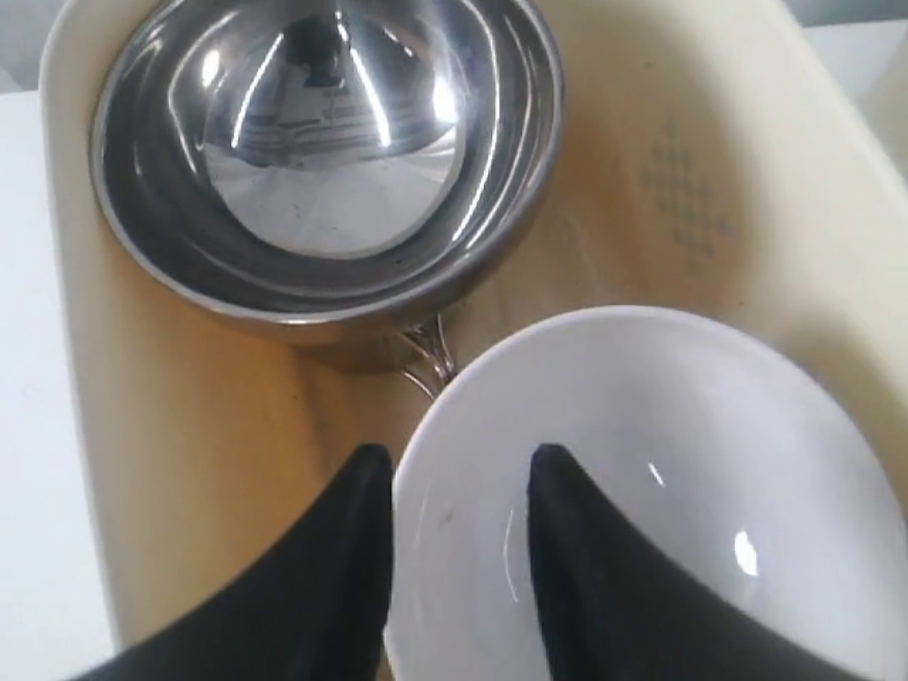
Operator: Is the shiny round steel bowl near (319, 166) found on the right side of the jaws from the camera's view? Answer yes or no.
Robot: no
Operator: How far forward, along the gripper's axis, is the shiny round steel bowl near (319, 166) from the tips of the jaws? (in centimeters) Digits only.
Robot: 9.7
